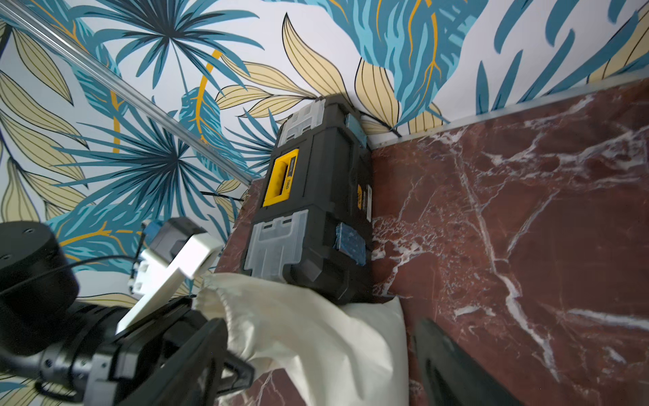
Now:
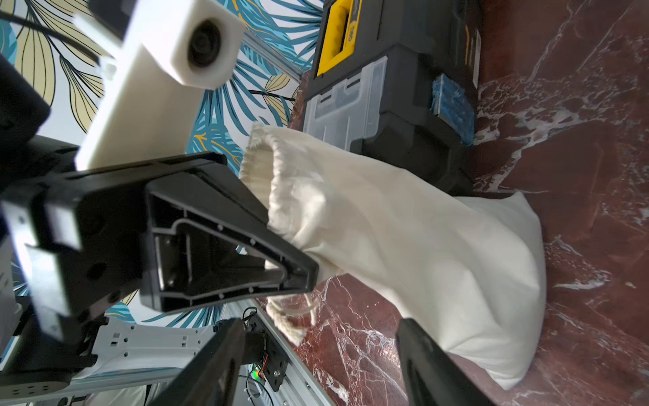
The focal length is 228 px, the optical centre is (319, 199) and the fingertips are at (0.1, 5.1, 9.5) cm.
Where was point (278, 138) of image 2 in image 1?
[224, 290]
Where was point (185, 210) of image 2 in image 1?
[181, 347]
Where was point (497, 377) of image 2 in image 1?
out of view
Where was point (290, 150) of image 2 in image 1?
[233, 300]
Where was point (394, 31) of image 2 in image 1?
[312, 195]
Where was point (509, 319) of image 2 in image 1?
[370, 395]
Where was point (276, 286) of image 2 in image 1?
[229, 387]
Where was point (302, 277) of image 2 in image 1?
[245, 378]
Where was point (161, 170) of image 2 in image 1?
[166, 322]
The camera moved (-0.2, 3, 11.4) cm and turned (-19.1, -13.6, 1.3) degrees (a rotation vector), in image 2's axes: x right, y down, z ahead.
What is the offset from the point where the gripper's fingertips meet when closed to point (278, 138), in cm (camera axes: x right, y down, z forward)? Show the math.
In image 1: (224, 290)
Lens distortion: small, but non-square pixels can throw off triangulation
Estimated depth ≈ 13.2 cm
Right of the camera ≈ -2.3 cm
Down from the camera ≈ -3.3 cm
Offset = (right, down, depth) - fingertips = (-2.3, -3.3, 13.2) - (0.1, 5.1, 9.5) = (-2.4, -8.4, 3.7) cm
Is that point where the fingertips would close? no
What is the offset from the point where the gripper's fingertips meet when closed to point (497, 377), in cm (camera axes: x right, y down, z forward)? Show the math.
In image 1: out of view, so can't triangulate
Estimated depth ≈ 23.0 cm
Right of the camera ≈ 18.0 cm
Down from the camera ≈ 16.8 cm
Offset = (right, down, depth) - fingertips = (18.0, 16.8, 23.0) - (0.1, 5.1, 9.5) = (17.9, 11.7, 13.5) cm
Is that point where the fingertips would close? no
